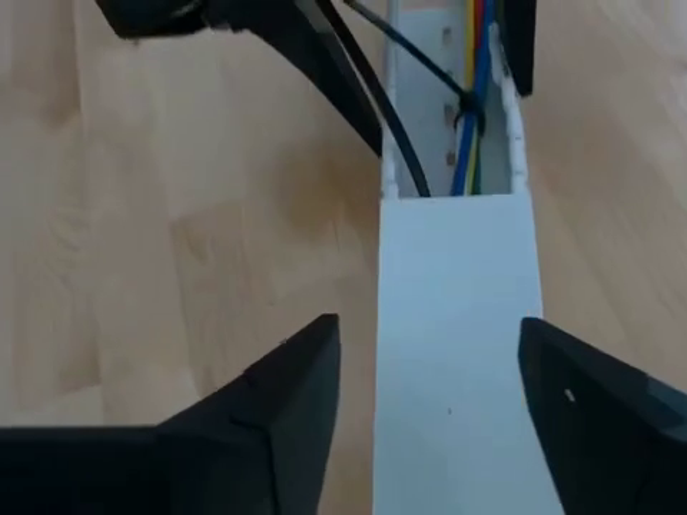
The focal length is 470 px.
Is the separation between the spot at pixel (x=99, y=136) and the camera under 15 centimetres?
no
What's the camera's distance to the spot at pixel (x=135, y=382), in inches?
It's 8.2 inches away.
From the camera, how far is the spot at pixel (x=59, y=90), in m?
Maybe 0.320 metres.
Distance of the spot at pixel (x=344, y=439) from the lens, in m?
Depth: 0.171 metres.
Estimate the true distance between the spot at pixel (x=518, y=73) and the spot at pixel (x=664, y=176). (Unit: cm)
Around 7.1 centimetres.
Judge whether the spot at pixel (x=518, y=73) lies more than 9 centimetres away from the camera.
yes
